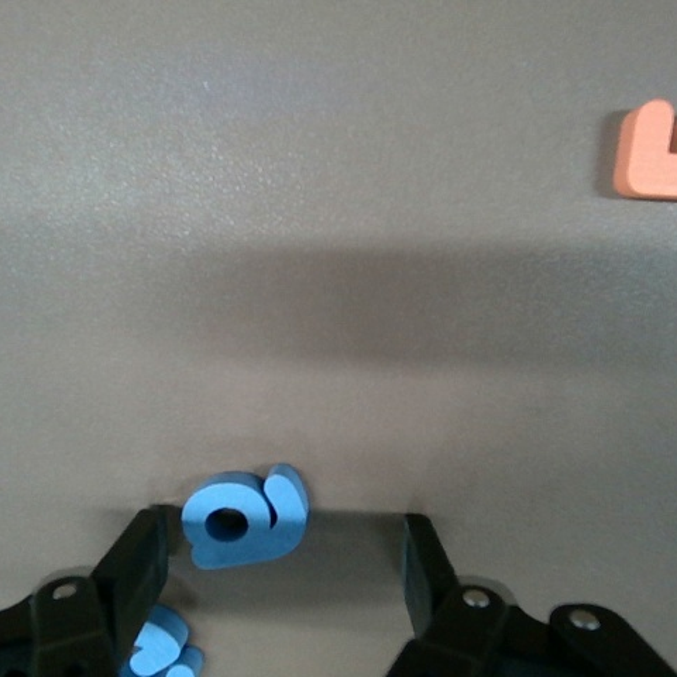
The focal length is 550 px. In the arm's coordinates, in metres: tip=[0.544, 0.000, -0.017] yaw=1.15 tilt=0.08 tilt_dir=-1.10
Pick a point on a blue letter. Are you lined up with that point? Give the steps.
Blue letter: pixel (247, 514)
Spot straight below the gripper: (283, 551)
Gap right in the image ≈ -0.007 m
Gap up in the image ≈ 0.020 m
Image right, in the arm's axes = (cos(yaw), sin(yaw)) = (cos(1.15), sin(1.15)) = (0.408, 0.913)
Image up, in the arm's axes = (-sin(yaw), cos(yaw)) = (-0.913, 0.408)
Move = gap right × image right + gap up × image up = -0.007 × (0.408, 0.913) + 0.020 × (-0.913, 0.408) = (-0.021, 0.002) m
Goal = tip + move = (0.544, 0.000) + (-0.021, 0.002) = (0.523, 0.002) m
Distance to move = √((-0.021)² + 0.002²) = 0.021 m
Lined up (within 0.02 m)? 0.021 ≥ 0.02, so no
